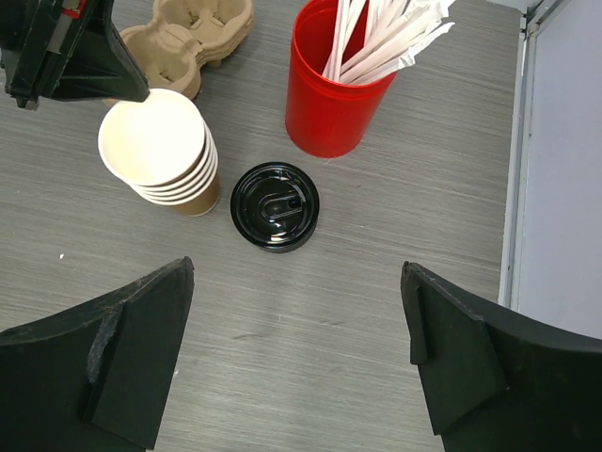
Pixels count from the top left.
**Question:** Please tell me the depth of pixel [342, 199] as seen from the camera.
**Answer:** Seen from the camera, pixel [342, 199] lies at a depth of 0.462 m.

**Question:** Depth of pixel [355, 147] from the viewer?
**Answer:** From the viewpoint of this photo, pixel [355, 147] is 0.480 m away.

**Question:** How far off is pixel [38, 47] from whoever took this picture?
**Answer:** The scene depth at pixel [38, 47] is 0.209 m.

